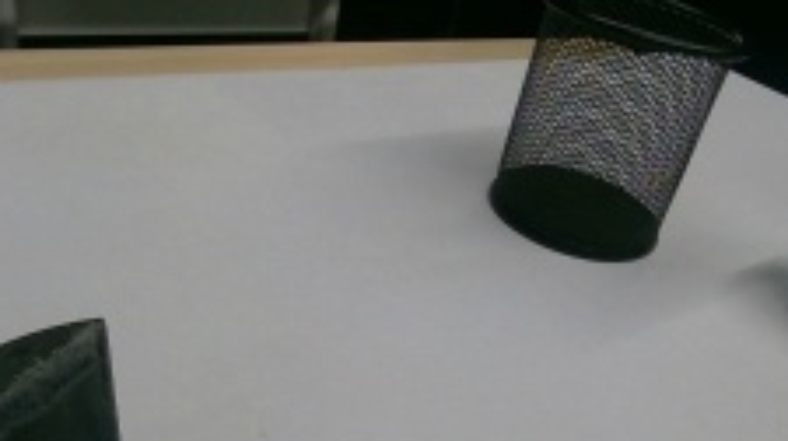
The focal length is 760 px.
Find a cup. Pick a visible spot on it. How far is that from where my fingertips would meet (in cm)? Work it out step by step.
Where the fingertips would meet: pixel (485, 348), depth ≈ 11.4 cm
Cup: pixel (635, 54), depth ≈ 28.8 cm
Forward = object depth - fingertip depth = 28.8 - 11.4 = 17.4 cm
Right of the fingertips ≈ 7.2 cm
Down from the fingertips ≈ -10.0 cm
Distance = sqrt(forward^2 + right^2 + down^2) = sqrt(17.4^2 + 7.2^2 + (-10.0)^2) = 21.3 cm
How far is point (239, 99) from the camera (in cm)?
39.8
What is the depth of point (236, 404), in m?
0.223
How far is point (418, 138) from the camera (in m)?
0.407
